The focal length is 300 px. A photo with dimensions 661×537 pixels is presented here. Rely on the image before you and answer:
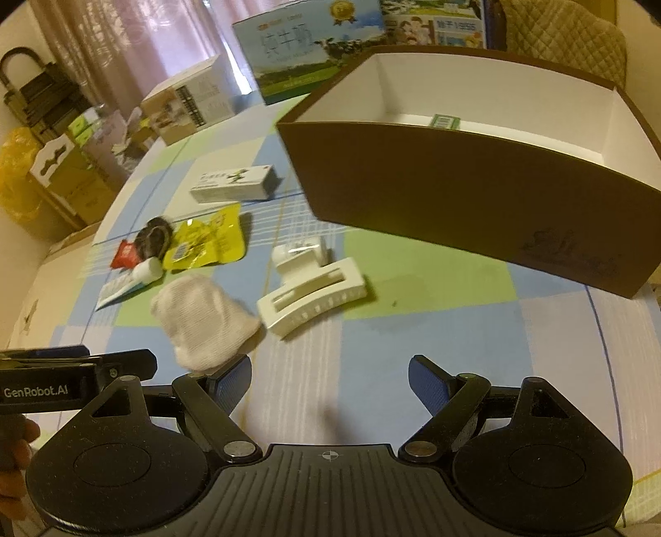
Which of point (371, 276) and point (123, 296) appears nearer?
point (371, 276)

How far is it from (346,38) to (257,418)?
0.622m

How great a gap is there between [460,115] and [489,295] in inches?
11.49

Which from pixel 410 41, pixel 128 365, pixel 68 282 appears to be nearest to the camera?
pixel 128 365

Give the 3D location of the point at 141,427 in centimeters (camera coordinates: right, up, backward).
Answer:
(-4.4, -3.3, -5.7)

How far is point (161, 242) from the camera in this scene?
34.3 cm

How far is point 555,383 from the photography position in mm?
176

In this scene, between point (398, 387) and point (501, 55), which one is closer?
point (398, 387)

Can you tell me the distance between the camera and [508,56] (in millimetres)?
255

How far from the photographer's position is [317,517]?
40 mm

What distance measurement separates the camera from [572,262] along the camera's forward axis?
0.197 m

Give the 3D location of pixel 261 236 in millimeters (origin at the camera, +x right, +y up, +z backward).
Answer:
(-76, 55, -337)

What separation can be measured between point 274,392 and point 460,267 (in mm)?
187

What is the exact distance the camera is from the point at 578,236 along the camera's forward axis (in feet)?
0.572

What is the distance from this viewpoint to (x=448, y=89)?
13.33 inches

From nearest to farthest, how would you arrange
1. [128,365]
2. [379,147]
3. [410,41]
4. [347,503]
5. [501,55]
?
[347,503]
[128,365]
[379,147]
[501,55]
[410,41]

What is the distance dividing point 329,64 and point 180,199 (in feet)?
1.254

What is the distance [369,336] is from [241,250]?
0.173 metres

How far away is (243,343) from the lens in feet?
0.867

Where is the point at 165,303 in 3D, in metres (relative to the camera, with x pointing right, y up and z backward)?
(-0.138, -0.014, -0.234)

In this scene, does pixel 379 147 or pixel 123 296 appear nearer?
pixel 379 147

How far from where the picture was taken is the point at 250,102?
1.970 feet

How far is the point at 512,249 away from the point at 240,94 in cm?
69.3
